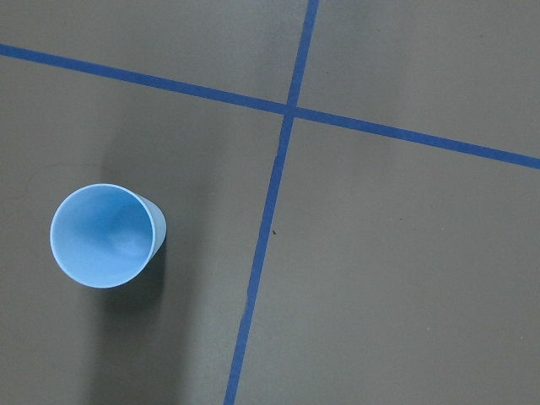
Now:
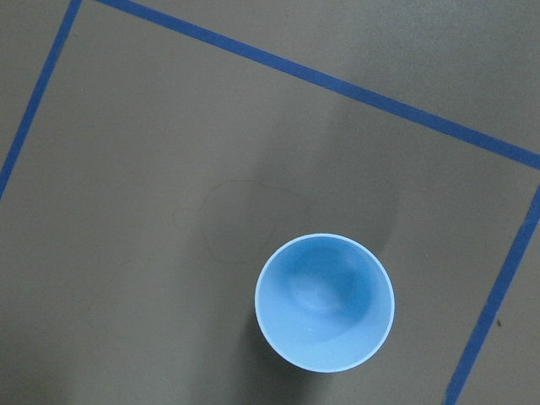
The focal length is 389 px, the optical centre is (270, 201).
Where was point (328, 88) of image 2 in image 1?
[111, 77]
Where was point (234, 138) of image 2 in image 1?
[42, 131]
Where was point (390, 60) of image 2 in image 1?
[155, 48]
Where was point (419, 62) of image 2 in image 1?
[177, 46]
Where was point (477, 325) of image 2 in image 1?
[260, 236]
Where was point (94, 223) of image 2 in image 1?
out of view
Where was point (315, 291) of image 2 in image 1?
[134, 239]
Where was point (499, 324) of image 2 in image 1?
[274, 233]
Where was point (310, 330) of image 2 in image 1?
[125, 267]
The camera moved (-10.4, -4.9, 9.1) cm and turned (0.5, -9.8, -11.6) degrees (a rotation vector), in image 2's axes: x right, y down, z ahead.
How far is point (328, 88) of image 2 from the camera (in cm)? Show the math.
Match in image 1: (111, 77)
Lens distortion: small
Without the rotation = (111, 77) rotated by (-0.5, 9.8, 11.6) degrees = (210, 65)
Shift in x = 210 - 328 = -118 px
Pixels from centre = 210 - 270 = -60 px
Depth = (focal length * move right - pixels from centre * move ahead) / shift = (389 * (-10.4) - (-60) * 9.1) / (-118) = (-4045.6 - (-546)) / (-118) = -3499.6 / (-118) = 29.7 cm
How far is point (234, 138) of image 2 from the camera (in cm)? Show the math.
Match in image 1: (42, 131)
Lens distortion: small
Without the rotation = (42, 131) rotated by (-0.5, 9.8, 11.6) degrees = (140, 105)
Shift in x = 140 - 234 = -94 px
Pixels from centre = 140 - 270 = -130 px
Depth = (focal length * move right - pixels from centre * move ahead) / shift = (389 * (-10.4) - (-130) * 9.1) / (-94) = (-4045.6 - (-1183)) / (-94) = -2862.6 / (-94) = 30.5 cm
